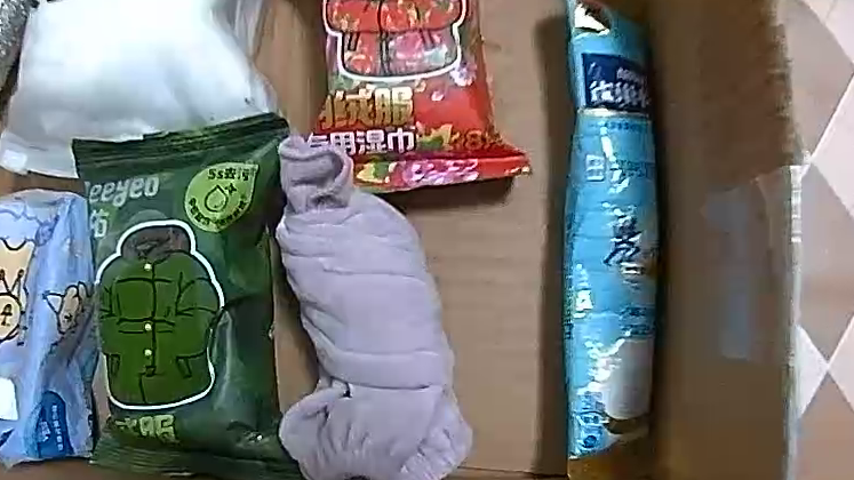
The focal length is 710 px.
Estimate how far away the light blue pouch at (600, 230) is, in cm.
22.4
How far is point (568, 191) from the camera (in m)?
0.221
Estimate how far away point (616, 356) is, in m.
0.212
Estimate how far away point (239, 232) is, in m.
0.201
